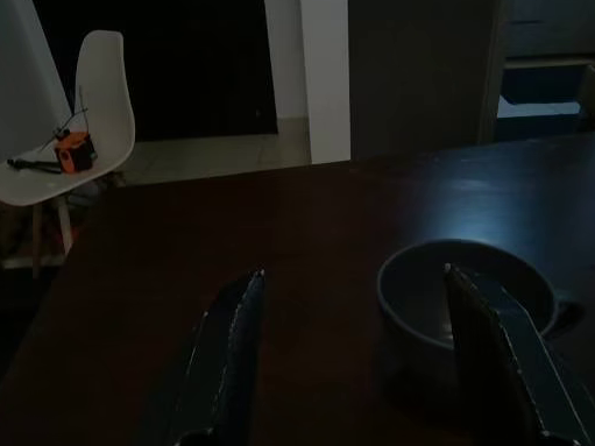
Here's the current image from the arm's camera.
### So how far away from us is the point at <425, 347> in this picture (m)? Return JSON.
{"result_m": 0.242}

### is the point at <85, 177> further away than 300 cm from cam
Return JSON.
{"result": false}

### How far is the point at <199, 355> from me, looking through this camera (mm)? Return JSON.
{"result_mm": 77}

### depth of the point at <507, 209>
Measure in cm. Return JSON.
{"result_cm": 45.8}

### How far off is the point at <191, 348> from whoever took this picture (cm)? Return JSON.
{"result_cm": 7.9}

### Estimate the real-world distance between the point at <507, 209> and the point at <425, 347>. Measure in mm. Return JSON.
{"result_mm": 268}

